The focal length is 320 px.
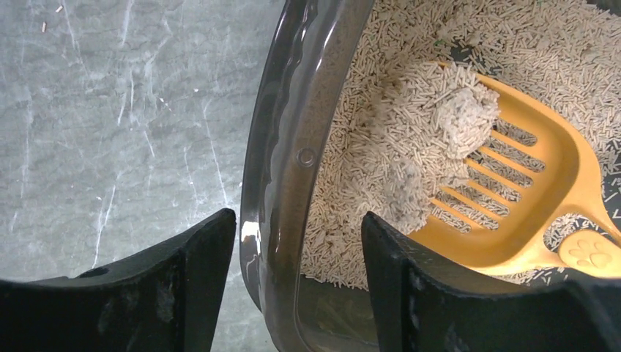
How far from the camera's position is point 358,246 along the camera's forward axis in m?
0.242

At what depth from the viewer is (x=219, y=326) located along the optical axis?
27.9 cm

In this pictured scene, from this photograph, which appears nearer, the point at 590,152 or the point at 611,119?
the point at 590,152

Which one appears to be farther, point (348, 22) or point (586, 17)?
point (586, 17)

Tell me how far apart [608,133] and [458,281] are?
0.242 meters

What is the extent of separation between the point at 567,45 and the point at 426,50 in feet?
0.292

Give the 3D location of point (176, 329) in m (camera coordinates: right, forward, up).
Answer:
(-0.036, 0.085, -0.041)

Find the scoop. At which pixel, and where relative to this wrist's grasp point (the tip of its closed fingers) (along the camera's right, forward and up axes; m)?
(543, 169), offset (0.135, 0.023, 0.022)

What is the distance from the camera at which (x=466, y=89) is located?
0.594 feet

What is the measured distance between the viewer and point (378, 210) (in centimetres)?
23.2

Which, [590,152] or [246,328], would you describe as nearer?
[590,152]

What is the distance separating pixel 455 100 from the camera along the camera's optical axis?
0.606 feet

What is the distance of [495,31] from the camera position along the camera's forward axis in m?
0.195

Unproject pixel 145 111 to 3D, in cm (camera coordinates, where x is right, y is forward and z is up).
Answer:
(-12.0, 23.0, 4.9)

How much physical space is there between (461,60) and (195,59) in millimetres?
182

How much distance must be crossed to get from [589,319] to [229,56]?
0.228 m

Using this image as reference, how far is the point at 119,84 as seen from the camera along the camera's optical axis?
226 millimetres

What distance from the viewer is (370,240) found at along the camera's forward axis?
12.7 centimetres
